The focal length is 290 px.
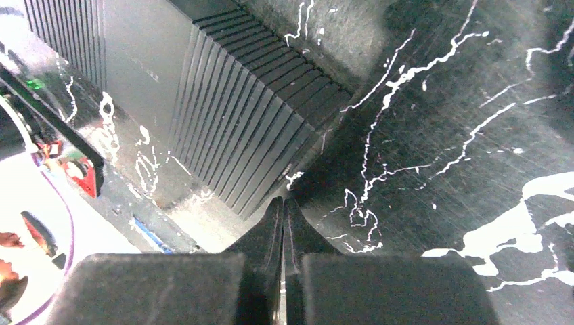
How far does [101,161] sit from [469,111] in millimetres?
279

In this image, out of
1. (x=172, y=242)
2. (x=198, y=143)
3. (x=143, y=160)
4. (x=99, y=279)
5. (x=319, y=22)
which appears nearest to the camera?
(x=99, y=279)

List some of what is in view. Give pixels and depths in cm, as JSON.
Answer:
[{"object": "switch", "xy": [231, 135], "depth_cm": 10.7}]

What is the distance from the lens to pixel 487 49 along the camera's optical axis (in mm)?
77

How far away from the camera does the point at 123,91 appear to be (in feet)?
0.412

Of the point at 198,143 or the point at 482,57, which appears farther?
the point at 198,143

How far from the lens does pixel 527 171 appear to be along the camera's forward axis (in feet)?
0.287

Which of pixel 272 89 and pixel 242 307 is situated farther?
pixel 272 89

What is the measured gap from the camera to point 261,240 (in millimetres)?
89

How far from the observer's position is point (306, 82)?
3.88 inches

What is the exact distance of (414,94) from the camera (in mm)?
92

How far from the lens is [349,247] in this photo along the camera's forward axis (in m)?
0.147

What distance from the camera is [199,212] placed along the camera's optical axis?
0.682 ft

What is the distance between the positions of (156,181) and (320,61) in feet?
0.542

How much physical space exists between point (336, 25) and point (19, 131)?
0.997ft

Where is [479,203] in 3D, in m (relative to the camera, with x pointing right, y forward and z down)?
(0.066, 0.100, 0.013)

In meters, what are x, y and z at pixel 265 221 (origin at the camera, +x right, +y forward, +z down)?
(-0.008, 0.108, 0.021)

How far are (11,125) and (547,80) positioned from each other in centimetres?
35.7
